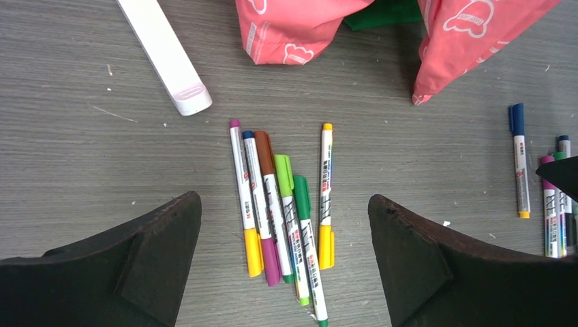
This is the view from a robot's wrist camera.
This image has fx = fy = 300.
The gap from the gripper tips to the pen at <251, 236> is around 12 centimeters.
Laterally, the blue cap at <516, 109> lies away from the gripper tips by 28 centimeters to the right.
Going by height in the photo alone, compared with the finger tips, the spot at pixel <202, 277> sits lower.
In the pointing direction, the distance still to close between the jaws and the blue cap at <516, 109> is 20 centimeters.
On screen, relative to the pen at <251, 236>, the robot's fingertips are higher.
